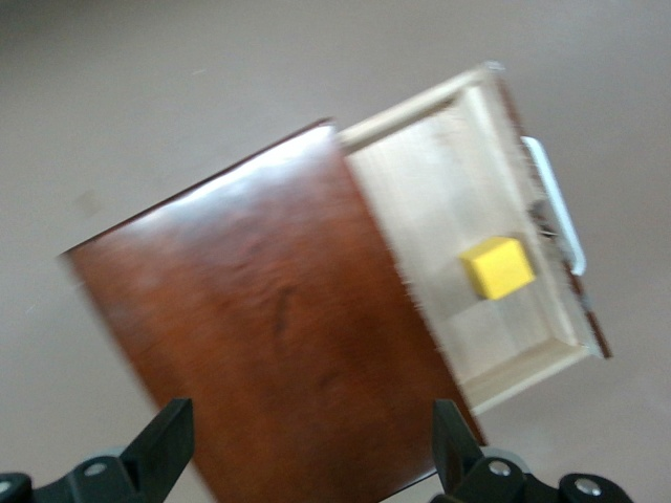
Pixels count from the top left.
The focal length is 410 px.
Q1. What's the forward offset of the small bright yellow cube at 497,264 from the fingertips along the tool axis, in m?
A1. 0.258

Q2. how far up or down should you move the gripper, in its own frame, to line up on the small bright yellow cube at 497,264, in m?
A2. 0.031 up

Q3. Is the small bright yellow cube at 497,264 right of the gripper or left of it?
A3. right

